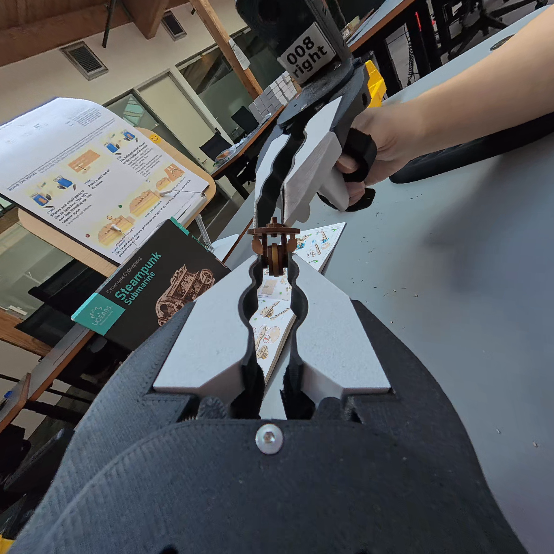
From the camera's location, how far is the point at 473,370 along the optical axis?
159mm

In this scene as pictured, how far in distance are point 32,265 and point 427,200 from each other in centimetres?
455.8

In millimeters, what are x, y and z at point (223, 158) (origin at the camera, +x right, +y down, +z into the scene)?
(-586, -1294, 2546)

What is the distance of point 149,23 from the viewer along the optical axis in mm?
4003

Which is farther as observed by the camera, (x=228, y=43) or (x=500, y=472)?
(x=228, y=43)

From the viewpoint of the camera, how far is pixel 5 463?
45.34 inches

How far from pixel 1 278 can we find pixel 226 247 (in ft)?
13.561

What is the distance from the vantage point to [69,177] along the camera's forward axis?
455 mm

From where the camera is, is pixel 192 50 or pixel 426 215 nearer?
pixel 426 215

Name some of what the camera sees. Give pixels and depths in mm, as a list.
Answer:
- grey table (449, 299): 198 mm

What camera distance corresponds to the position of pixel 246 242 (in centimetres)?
58.2

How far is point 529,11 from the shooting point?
202.6 cm

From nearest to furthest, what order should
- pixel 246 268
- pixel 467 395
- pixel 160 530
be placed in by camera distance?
1. pixel 160 530
2. pixel 246 268
3. pixel 467 395

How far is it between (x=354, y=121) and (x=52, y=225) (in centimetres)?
53.0

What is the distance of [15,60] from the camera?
297.8 cm

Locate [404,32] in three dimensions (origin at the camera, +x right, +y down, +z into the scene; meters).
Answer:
(2.047, -3.934, 3.735)

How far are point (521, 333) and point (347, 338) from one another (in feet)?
0.528

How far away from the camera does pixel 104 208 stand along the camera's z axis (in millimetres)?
469
